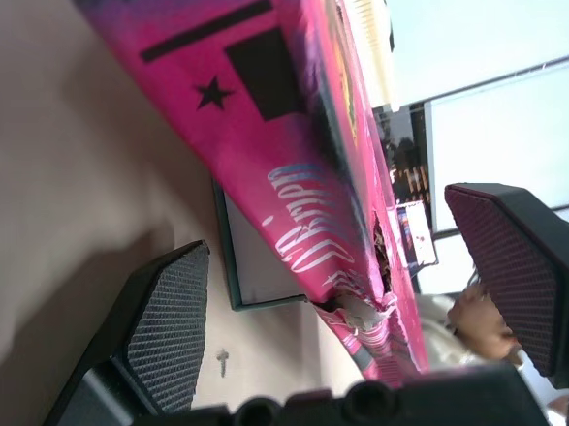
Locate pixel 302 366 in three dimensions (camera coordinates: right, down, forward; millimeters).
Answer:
(11, 92, 229)

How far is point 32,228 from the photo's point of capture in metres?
0.073

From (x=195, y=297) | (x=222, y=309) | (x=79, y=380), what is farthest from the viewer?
(x=222, y=309)

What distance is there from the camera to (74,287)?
0.266ft

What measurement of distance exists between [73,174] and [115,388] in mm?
45

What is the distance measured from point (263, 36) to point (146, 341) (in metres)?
0.057

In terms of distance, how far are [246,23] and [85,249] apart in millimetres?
60

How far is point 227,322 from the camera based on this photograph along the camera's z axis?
0.137m

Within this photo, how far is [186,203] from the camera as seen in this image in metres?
0.120

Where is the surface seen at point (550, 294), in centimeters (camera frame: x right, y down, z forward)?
(4.6, 1.4, 6.5)

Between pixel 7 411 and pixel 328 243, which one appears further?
pixel 328 243

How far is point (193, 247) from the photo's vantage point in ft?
0.316

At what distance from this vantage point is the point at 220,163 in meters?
0.071

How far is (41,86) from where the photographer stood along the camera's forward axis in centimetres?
7.8

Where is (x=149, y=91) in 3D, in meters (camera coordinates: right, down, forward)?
(-0.022, -0.020, 0.061)

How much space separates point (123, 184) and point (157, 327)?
0.039m

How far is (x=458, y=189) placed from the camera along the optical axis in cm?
9.6

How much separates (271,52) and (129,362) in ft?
0.187

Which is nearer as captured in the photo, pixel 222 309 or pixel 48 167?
pixel 48 167

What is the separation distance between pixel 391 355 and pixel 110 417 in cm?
12.1

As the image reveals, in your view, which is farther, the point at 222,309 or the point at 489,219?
the point at 222,309

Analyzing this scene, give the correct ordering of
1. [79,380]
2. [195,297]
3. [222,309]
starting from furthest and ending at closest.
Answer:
[222,309]
[195,297]
[79,380]

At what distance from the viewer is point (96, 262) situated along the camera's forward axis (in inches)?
3.42
